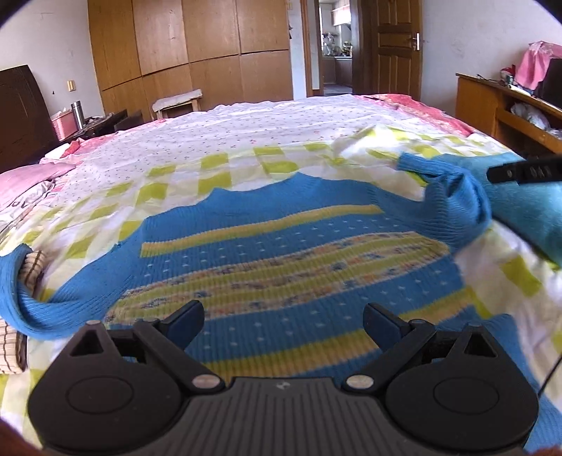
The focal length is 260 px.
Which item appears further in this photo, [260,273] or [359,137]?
[359,137]

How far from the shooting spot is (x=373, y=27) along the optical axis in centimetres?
202.3

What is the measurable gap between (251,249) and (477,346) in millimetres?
225

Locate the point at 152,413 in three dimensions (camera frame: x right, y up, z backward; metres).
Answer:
(-0.029, -0.038, -0.044)

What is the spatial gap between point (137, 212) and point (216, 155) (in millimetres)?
240

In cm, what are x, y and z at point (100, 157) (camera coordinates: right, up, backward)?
(-63.2, 29.7, -71.9)

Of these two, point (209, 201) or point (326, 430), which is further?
point (209, 201)

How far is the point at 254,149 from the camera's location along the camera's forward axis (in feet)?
1.727

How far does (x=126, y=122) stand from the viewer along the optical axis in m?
1.214

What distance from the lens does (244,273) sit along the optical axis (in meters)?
0.244

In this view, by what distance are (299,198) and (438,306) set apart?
0.691ft

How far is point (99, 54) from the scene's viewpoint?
1343 millimetres

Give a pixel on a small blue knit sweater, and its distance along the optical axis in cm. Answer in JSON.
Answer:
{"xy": [281, 253], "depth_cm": 26.1}

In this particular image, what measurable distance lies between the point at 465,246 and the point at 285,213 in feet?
0.729

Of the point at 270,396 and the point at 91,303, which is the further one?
the point at 91,303

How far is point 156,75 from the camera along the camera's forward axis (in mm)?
1636

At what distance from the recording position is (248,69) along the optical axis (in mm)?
1789

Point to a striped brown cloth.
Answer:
(12, 349)

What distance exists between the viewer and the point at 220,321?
0.661 feet
